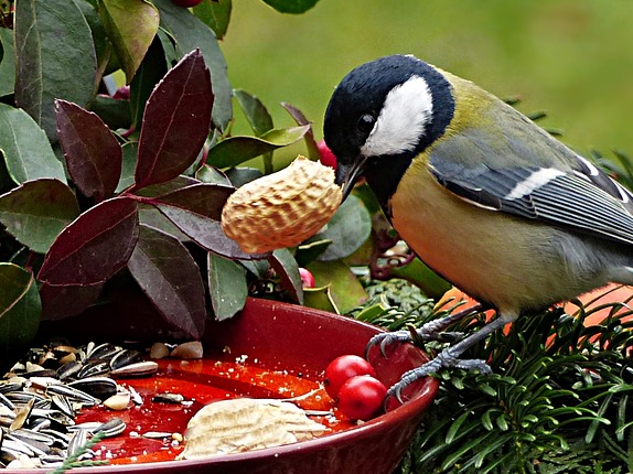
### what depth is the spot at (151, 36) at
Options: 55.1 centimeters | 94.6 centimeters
55.1 centimeters

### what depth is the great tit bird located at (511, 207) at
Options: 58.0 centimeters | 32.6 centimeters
58.0 centimeters

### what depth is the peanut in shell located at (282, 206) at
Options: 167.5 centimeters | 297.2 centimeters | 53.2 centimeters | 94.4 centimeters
53.2 centimeters

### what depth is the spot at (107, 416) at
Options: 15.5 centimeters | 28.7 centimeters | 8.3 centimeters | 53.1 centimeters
53.1 centimeters

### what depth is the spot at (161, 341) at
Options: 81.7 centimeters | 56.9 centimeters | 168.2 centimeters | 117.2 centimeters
56.9 centimeters

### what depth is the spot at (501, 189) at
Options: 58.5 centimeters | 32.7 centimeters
58.5 centimeters

